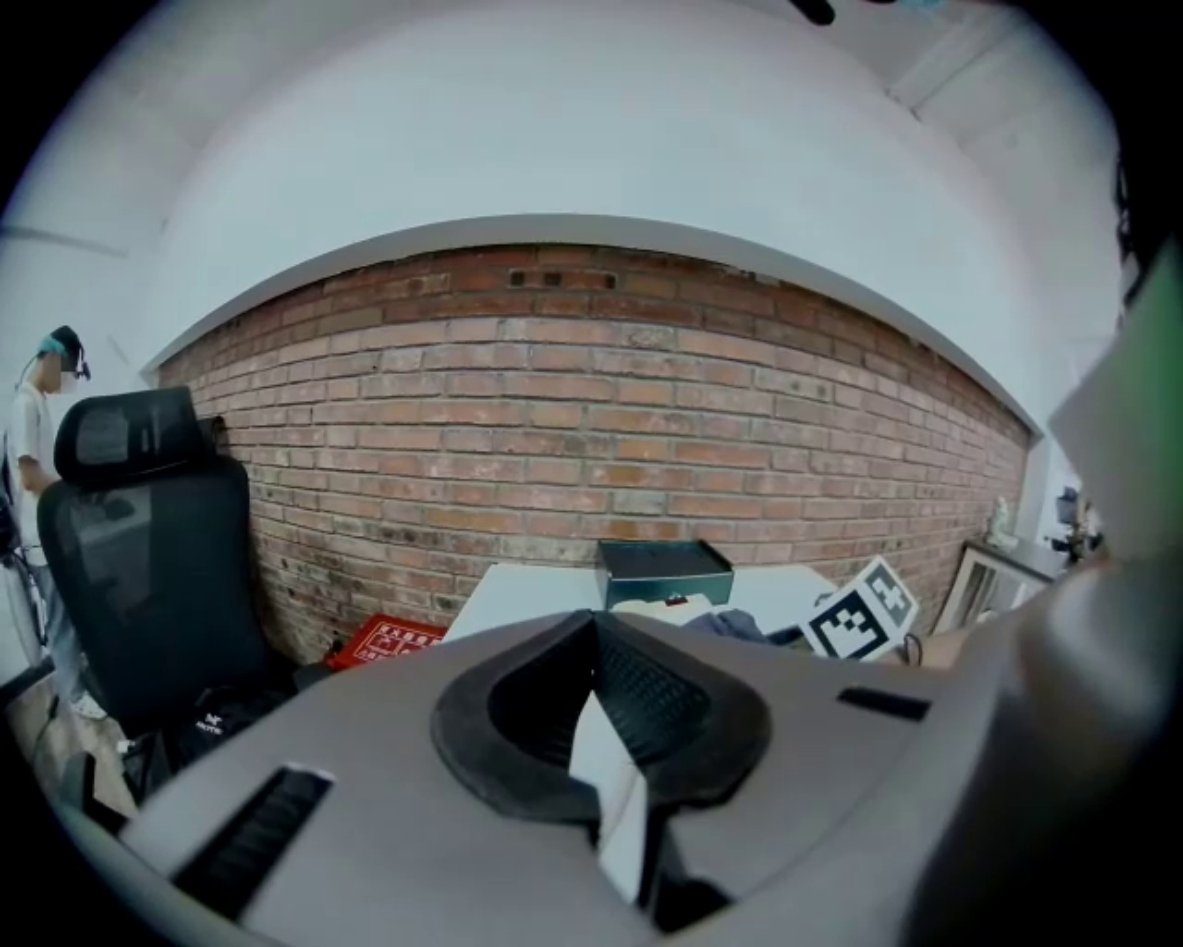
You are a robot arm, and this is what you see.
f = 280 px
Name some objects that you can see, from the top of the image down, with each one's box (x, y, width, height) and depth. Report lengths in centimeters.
- dark green box: [597, 540, 137, 69]; 48.2 cm
- dark blue cloth: [682, 610, 89, 34]; 28.9 cm
- red sign: [325, 614, 122, 57]; 56.5 cm

